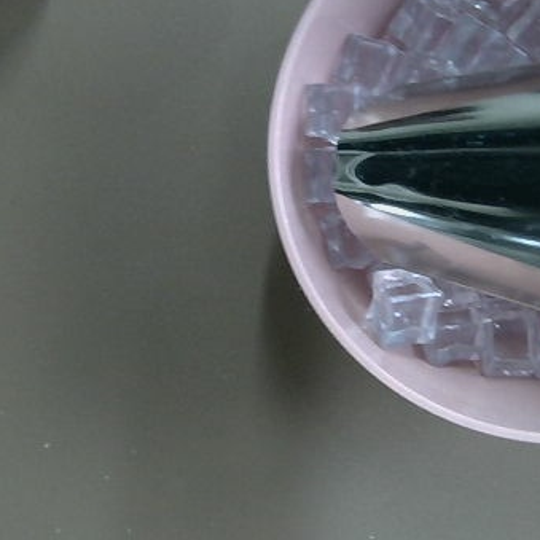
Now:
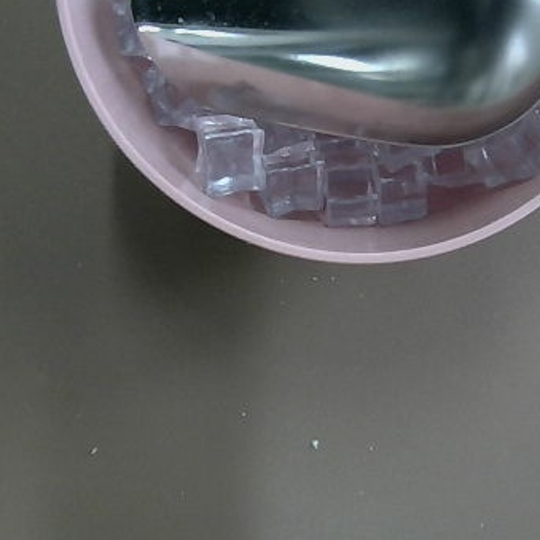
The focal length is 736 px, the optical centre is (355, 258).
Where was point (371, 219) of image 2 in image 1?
[528, 372]
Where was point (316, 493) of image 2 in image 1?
out of view
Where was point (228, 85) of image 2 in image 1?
[408, 244]
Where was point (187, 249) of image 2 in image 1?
[328, 369]
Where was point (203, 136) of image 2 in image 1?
[378, 287]
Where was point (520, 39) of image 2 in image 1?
out of view
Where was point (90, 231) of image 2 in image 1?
[236, 344]
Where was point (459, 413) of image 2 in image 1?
out of view
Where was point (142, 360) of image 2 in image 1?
[276, 476]
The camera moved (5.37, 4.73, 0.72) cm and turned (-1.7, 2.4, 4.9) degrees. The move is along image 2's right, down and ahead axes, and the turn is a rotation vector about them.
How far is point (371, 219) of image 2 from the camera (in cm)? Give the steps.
Match in image 1: (528, 372)
Lens distortion: small
Corrected for the turn = (528, 372) rotated by (1.7, -2.4, -4.9) degrees = (503, 335)
Parallax in x = 503 - 371 = 132 px
Pixels from centre = 503 - 355 = 148 px
Depth = (focal length × move right - pixels from centre × move ahead) / parallax = (736 × 5.37 - 148 × 0.72) / 132 = (3952.32 - 106.56) / 132 = 3845.76 / 132 = 29.1 cm
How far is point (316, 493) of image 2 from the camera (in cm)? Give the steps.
Match in image 1: out of view, so can't triangulate
Depth ≈ 33.4 cm
